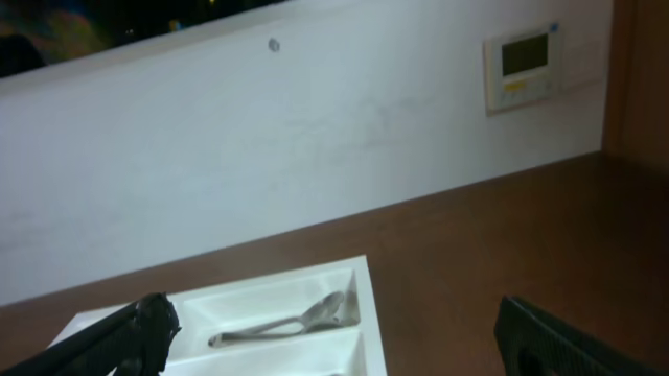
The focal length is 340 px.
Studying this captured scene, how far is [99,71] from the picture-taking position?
54.0 centimetres

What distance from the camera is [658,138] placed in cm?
55.7

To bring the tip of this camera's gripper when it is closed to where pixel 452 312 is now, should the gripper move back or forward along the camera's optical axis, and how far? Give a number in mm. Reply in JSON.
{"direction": "forward", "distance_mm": 306}

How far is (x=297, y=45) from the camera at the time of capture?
0.55 m

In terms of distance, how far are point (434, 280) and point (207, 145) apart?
433 mm

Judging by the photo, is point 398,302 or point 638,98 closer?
point 398,302

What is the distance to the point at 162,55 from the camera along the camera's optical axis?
0.54 metres

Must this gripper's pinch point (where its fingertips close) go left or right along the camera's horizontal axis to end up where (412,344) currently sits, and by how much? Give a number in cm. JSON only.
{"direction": "right", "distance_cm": 9.0}

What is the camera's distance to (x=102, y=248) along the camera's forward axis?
651 mm

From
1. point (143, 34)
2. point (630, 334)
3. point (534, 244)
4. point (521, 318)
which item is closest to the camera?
point (521, 318)

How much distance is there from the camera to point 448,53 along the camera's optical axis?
22.61 inches

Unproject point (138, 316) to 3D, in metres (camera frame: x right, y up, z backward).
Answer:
(-0.045, -0.030, -0.078)

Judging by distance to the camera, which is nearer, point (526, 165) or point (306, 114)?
point (306, 114)

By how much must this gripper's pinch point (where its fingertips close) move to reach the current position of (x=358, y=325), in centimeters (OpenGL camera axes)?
(2.8, -11.0, -25.9)

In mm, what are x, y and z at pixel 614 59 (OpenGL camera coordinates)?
(499, 226, -593)

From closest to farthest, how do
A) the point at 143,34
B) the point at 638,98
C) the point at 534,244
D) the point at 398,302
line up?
the point at 398,302 < the point at 534,244 < the point at 143,34 < the point at 638,98

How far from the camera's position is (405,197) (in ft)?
2.19

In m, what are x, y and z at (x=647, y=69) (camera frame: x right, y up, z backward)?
(0.517, 0.192, -0.550)

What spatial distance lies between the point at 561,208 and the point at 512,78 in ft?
0.78

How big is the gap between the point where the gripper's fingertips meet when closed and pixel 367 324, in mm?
281

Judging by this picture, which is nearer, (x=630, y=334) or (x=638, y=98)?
(x=630, y=334)

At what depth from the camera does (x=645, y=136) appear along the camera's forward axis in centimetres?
57.7

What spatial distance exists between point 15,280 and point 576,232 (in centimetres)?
98.9

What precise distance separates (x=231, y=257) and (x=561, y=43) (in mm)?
700

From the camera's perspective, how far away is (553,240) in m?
0.47

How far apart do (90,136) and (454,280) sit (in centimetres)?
62.5

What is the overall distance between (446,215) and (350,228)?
0.17 metres
